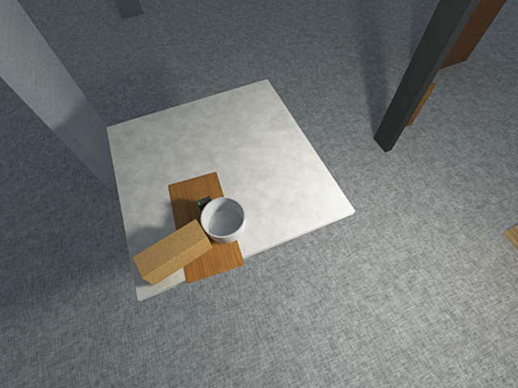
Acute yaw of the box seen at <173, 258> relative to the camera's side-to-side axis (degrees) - 35°
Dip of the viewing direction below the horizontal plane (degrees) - 60°
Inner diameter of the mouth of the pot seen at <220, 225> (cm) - 14.7cm
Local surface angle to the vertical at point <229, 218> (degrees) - 90°
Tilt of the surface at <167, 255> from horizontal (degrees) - 0°
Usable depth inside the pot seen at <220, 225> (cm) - 7.3cm
